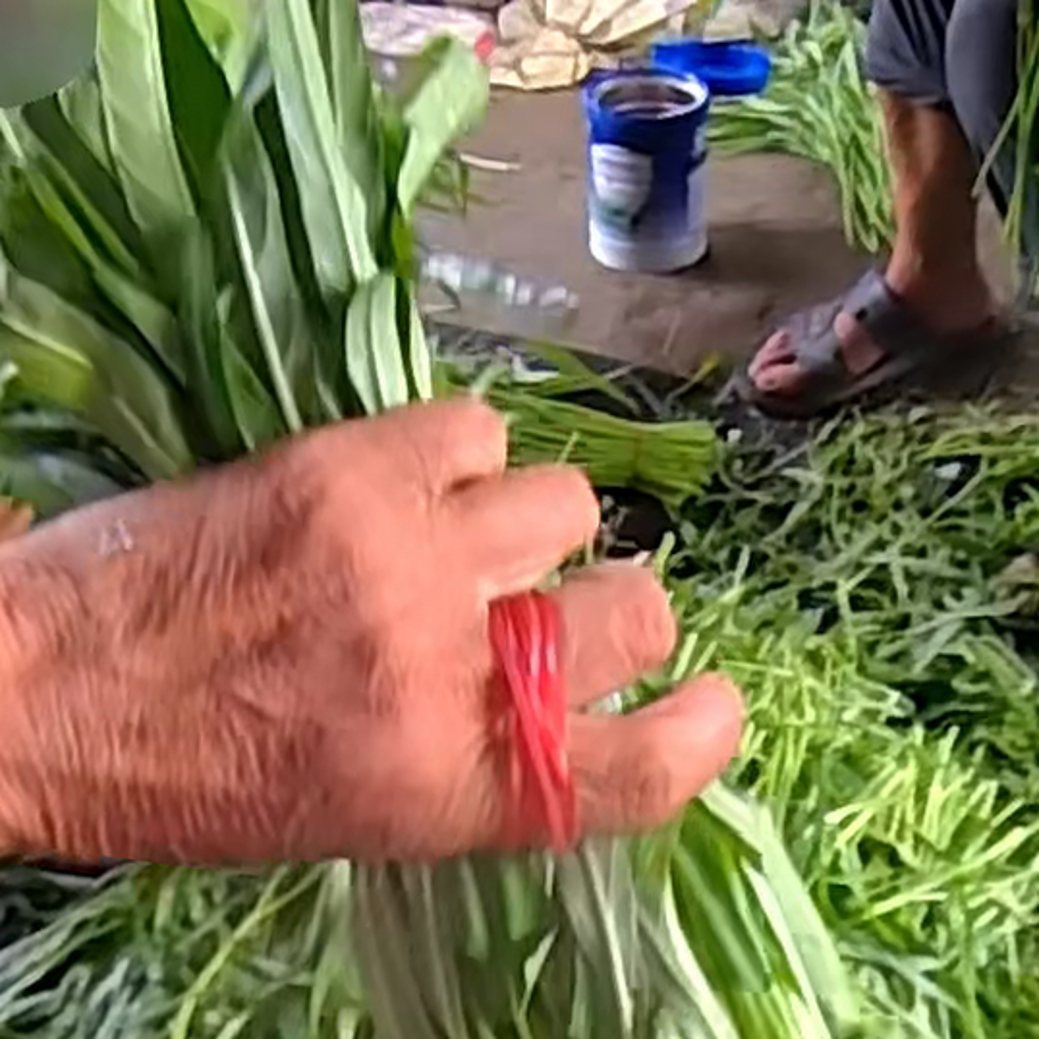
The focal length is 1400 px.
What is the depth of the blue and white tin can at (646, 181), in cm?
148.9
